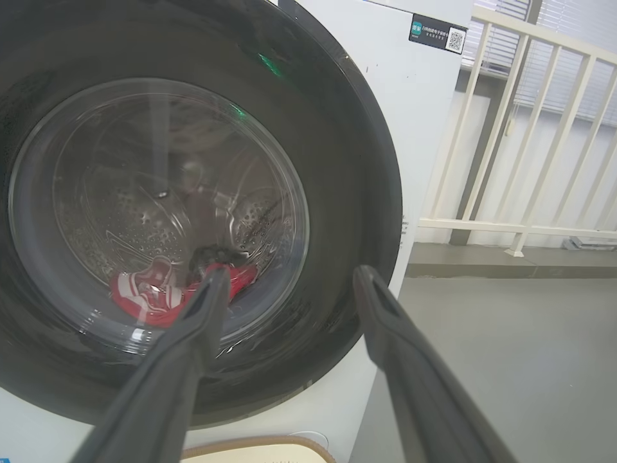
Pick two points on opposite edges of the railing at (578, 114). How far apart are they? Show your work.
True span ≈ 90.1 cm
Edges: (541, 234), (599, 47)
Span in pixels = √((599 − 541)² + (234 − 47)²) = 196 px
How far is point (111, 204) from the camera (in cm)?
37.8
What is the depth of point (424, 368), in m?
0.065
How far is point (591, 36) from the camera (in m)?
1.366
